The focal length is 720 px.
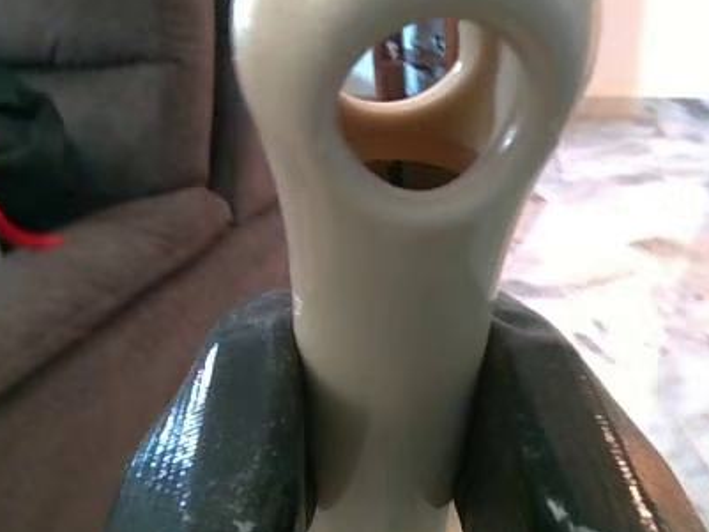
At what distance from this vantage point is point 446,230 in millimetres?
63

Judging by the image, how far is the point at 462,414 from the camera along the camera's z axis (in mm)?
79

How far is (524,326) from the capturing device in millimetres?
78

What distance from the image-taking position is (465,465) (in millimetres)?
82

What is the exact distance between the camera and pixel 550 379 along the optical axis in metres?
0.069

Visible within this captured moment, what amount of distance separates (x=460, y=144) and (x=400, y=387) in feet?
0.082

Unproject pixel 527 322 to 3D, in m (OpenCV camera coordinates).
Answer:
(0.019, 0.006, 0.079)

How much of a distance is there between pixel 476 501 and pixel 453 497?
13mm

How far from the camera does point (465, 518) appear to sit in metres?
0.078

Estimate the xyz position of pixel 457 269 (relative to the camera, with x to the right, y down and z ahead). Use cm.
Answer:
(0.9, 0.0, 6.6)

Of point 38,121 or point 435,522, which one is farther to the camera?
point 38,121

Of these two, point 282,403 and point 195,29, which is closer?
point 282,403

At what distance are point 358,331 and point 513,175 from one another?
0.067 ft

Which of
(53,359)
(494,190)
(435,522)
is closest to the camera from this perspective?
(494,190)

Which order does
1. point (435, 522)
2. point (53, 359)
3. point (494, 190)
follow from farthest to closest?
point (53, 359) → point (435, 522) → point (494, 190)

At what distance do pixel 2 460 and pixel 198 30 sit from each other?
0.590m

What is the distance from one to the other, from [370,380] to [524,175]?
2.5 centimetres

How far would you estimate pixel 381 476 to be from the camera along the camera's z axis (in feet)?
0.269

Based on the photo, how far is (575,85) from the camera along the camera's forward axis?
0.210ft

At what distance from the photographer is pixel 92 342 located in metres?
0.838

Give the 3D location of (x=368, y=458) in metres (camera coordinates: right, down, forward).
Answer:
(0.002, 0.021, 0.080)
